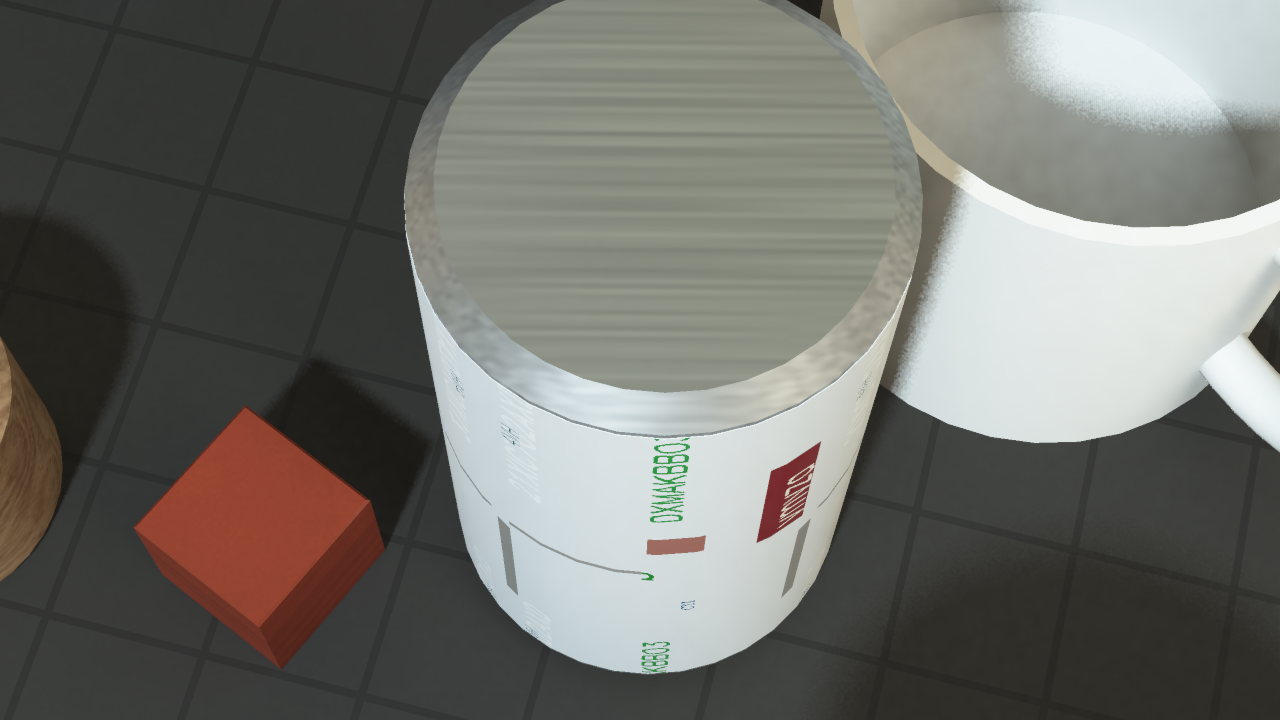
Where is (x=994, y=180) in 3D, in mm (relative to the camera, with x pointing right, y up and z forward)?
(66, 33, 411)

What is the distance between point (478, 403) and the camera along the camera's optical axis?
0.939 feet

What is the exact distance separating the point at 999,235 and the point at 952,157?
3.39 inches

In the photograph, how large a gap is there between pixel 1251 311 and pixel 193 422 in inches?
7.24

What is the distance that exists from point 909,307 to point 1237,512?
2.94 inches

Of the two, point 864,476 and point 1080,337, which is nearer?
point 1080,337

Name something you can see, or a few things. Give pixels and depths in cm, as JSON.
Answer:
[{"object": "can", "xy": [657, 311], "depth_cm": 27.1}]

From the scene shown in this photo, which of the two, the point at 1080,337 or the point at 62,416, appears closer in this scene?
the point at 1080,337

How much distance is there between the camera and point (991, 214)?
0.325 meters

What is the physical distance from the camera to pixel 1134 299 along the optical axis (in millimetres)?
338

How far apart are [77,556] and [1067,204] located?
18.9 cm

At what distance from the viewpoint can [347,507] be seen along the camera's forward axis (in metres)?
0.360

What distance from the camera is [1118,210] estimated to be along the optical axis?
0.409 meters

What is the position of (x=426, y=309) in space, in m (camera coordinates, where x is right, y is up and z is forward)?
(-0.027, 0.006, 0.282)

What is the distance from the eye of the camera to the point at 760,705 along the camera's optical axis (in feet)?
1.235

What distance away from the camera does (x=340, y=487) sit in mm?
362

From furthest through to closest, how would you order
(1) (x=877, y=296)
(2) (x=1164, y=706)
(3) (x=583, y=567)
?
(2) (x=1164, y=706) > (3) (x=583, y=567) > (1) (x=877, y=296)

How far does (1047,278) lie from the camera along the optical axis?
335 mm
